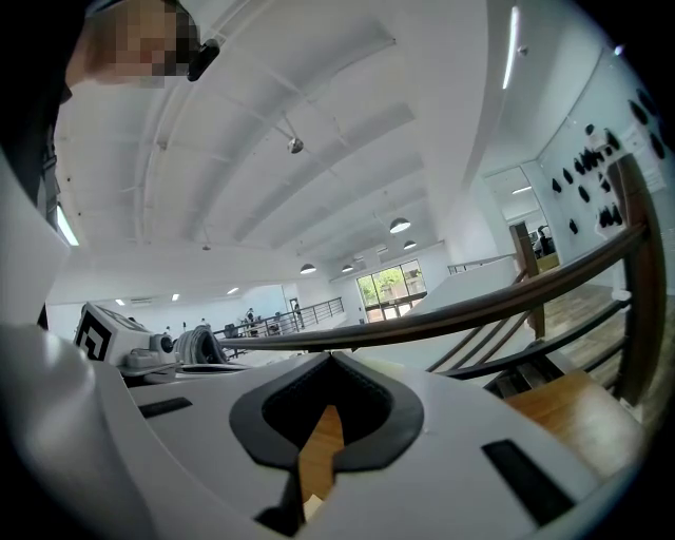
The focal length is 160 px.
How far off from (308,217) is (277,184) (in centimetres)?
139.0

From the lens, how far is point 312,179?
2.994 meters

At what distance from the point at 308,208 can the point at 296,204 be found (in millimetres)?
348

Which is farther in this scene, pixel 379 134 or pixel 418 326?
pixel 379 134

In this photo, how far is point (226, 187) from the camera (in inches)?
100.21

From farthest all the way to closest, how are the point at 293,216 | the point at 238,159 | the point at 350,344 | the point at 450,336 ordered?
the point at 293,216
the point at 238,159
the point at 450,336
the point at 350,344

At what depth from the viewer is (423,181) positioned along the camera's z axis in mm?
3549

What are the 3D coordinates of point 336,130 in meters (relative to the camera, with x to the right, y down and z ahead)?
(0.070, -2.387, 2.083)

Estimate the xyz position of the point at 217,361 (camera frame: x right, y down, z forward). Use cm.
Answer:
(-50.6, 38.0, 55.9)

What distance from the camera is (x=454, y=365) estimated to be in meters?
1.438

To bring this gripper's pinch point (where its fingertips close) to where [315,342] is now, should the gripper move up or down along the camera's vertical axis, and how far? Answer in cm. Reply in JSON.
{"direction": "down", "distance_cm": 24.3}

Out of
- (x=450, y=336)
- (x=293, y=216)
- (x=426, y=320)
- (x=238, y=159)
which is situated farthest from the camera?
(x=293, y=216)

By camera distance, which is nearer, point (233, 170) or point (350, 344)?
point (350, 344)

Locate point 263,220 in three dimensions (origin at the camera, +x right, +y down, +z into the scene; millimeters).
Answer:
(-1814, -1413, 3838)

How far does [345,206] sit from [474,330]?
3.859 meters

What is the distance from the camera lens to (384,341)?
516 mm

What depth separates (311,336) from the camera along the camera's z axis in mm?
689

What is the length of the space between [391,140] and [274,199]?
8.991 feet

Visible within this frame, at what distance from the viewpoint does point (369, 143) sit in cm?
242.4

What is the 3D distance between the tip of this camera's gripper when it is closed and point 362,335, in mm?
486

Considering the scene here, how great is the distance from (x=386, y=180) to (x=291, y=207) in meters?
2.409

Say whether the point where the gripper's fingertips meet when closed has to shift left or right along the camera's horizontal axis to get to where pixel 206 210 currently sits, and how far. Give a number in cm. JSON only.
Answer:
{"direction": "left", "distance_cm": 281.6}

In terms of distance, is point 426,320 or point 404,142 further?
point 404,142

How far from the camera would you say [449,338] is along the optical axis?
5.157 ft

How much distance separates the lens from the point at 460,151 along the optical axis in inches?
53.61

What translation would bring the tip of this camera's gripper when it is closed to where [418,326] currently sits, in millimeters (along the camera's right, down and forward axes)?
(275, 108, 344)

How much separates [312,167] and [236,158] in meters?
1.394
